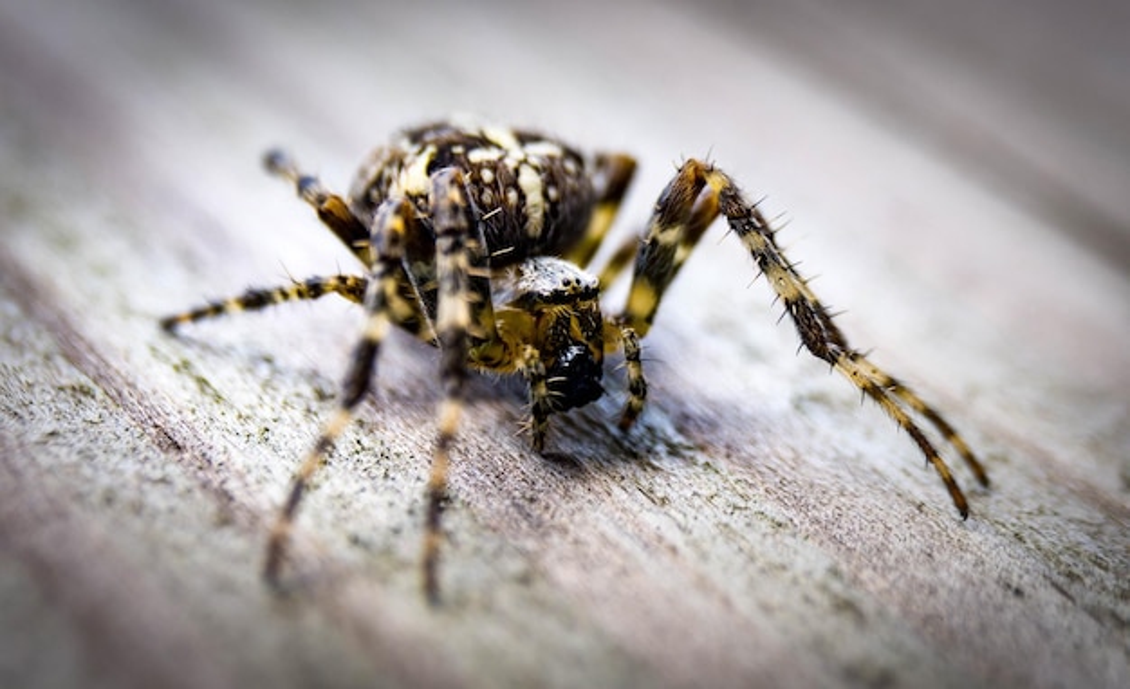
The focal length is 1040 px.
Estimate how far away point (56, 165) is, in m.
0.049
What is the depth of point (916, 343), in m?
0.046
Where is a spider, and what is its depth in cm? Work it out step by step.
Location: (529, 287)
Edge pixels: (168, 316), (955, 431)
Size in the image = sqrt((955 - 168)^2 + (431 - 316)^2) = 795 px
Physical size ≈ 3.0 cm
Depth = focal length * physical size / size in the image = 1040 * 3.0 / 795 = 3.9 cm
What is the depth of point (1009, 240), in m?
0.054
